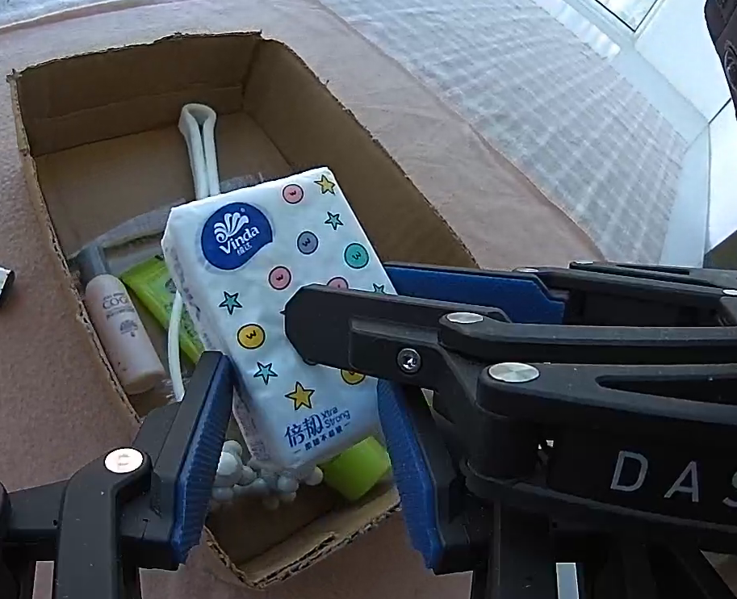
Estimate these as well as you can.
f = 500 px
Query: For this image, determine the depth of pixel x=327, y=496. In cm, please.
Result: About 21.7 cm.
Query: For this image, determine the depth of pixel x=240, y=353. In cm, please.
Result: About 11.8 cm.
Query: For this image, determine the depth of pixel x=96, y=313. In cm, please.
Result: About 19.5 cm.
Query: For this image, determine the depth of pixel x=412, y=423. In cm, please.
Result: About 9.5 cm.
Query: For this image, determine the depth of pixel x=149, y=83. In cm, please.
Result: About 25.3 cm.
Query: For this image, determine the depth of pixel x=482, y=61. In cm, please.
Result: About 55.6 cm.
